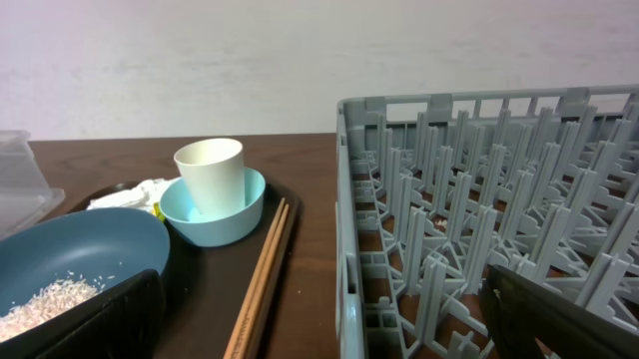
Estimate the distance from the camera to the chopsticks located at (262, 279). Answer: 12.2 in, roughly.
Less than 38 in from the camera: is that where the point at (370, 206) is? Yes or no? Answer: Yes.
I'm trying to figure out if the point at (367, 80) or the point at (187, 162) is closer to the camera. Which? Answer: The nearer one is the point at (187, 162).
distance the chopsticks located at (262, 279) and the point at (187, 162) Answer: roughly 6.3 in
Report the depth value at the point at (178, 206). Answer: 14.9 in or so.
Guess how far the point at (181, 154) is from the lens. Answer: Close to 14.3 in.
